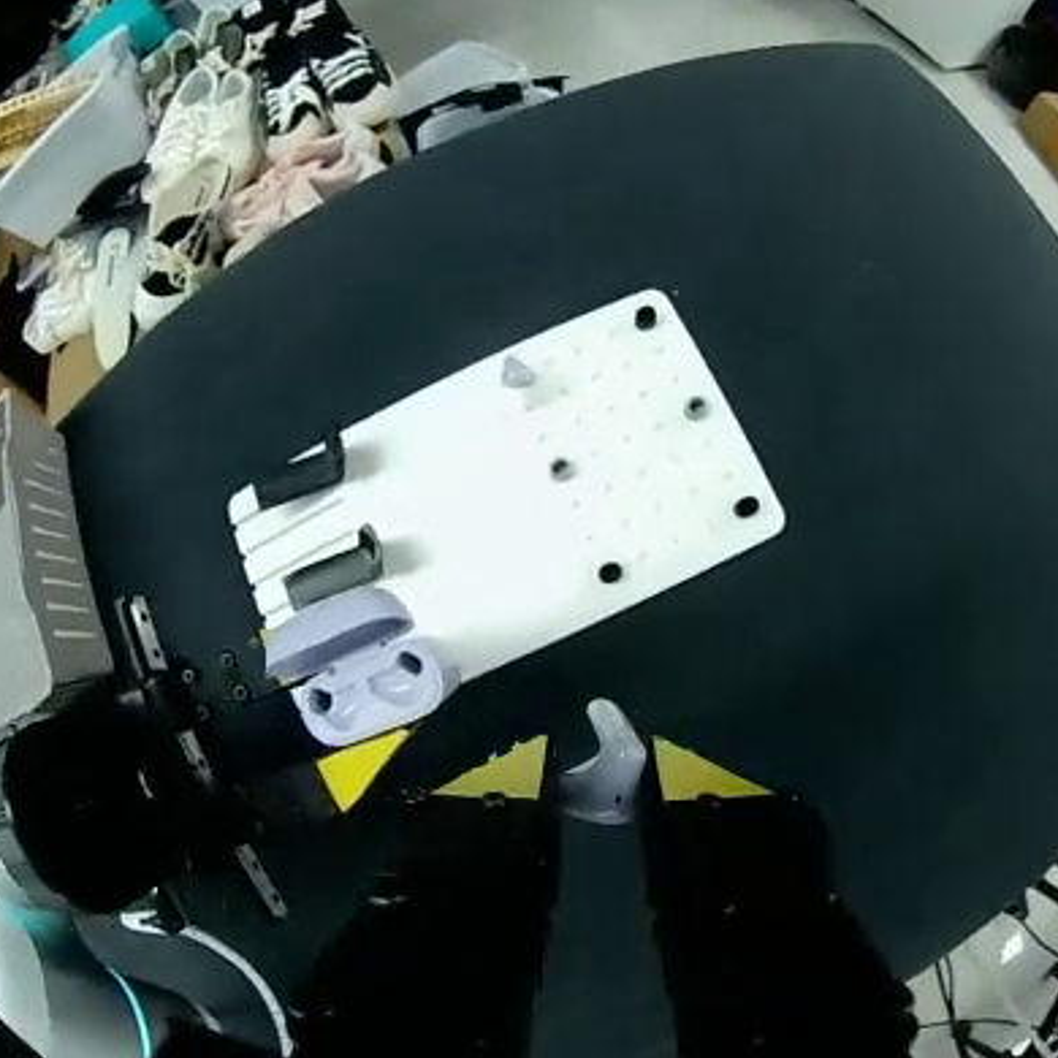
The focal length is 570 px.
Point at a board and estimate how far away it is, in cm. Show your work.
Location: (619, 486)
Edges: (437, 384), (558, 639)
Apparent size = √((558 - 437)² + (639 - 384)²) = 282 px
Actual size ≈ 15.8 cm
Depth = focal length · actual size / apparent size = 570 · 15.8 / 282 = 31.9 cm
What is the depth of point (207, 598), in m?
0.307
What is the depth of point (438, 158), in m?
0.343
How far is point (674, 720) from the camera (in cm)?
29.7
